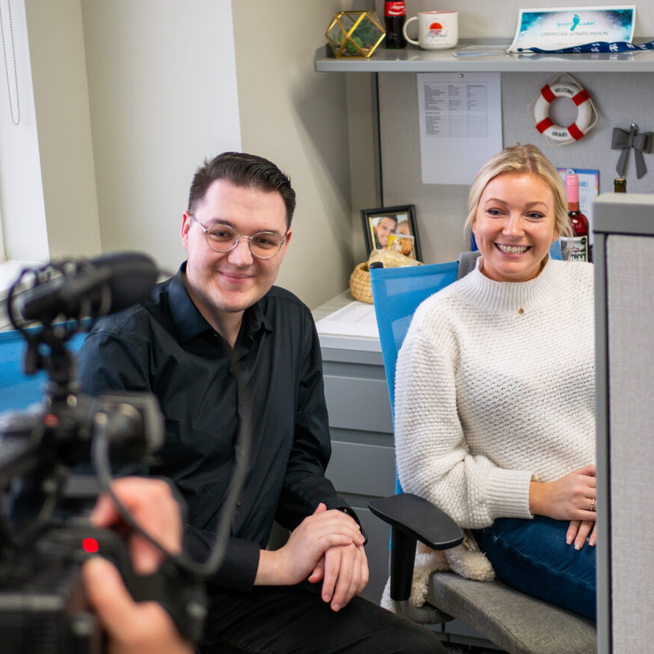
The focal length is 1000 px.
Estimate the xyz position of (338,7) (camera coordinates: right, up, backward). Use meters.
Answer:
(0.03, 0.86, -2.68)

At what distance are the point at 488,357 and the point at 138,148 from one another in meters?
1.05

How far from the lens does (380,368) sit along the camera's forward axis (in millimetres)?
2269

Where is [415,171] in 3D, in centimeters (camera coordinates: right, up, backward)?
(24, 43, -274)

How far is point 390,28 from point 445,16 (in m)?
0.16

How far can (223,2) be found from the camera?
2.18m

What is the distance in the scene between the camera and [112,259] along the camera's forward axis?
0.73 metres

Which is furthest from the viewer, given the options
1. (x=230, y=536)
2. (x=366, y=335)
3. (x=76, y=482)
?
(x=366, y=335)

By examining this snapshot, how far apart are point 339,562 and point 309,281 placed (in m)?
1.11

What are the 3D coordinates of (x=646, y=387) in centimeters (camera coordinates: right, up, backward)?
(32, -6, -100)

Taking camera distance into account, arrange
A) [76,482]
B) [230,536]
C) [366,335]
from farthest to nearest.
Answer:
[366,335] → [230,536] → [76,482]

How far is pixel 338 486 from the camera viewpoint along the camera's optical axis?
2.37 metres

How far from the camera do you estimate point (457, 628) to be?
236 centimetres

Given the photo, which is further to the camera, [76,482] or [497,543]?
[497,543]

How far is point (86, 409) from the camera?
688mm

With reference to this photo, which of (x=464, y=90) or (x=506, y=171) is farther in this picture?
(x=464, y=90)

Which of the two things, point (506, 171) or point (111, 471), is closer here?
point (111, 471)

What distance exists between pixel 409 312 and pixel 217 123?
67 centimetres

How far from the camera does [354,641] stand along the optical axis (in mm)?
1580

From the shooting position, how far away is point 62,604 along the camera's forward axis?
580 millimetres

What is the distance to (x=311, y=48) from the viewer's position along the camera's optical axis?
254cm

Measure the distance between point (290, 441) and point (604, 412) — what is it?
0.81m

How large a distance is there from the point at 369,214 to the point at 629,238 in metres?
1.74
